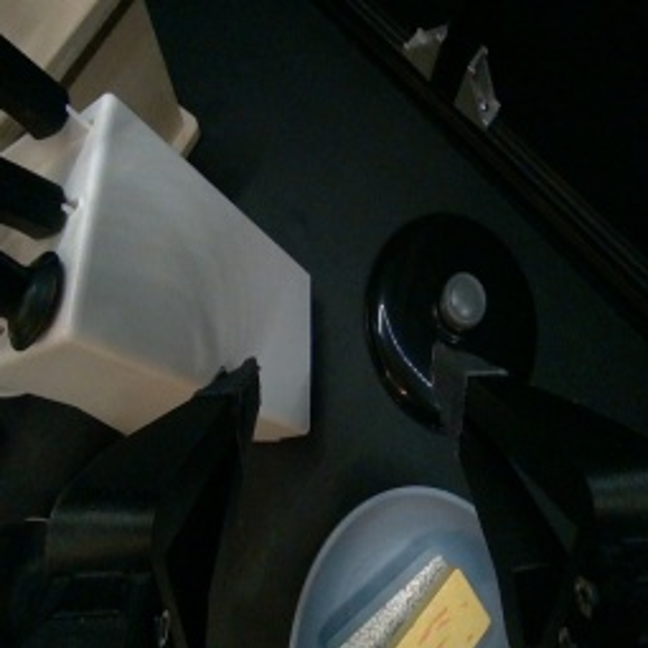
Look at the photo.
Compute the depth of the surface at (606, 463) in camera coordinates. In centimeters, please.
7 centimeters
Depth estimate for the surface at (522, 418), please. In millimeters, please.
91 millimeters
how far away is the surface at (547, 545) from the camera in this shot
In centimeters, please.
10 centimeters
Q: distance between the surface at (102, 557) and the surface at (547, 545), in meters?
0.10 meters
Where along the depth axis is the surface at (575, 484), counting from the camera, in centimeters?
7 centimeters
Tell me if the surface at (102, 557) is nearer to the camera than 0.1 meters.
yes
